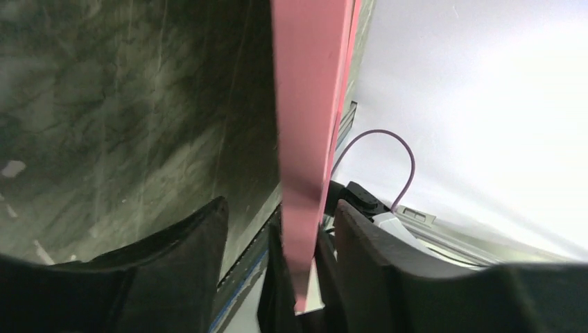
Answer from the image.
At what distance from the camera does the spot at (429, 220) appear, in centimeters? The spot at (429, 220) has a depth from the camera of 84.7 cm.
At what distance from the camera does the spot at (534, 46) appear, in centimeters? The spot at (534, 46) has a depth from the camera of 52.6 cm.
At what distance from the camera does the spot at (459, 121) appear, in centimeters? The spot at (459, 121) has a depth from the camera of 65.6 cm.
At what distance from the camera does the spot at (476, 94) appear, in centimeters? The spot at (476, 94) has a depth from the camera of 61.0 cm.
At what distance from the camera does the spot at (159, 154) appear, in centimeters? The spot at (159, 154) has a depth from the camera of 18.3 cm.
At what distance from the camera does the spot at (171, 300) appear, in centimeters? The spot at (171, 300) has a depth from the camera of 8.0 cm.
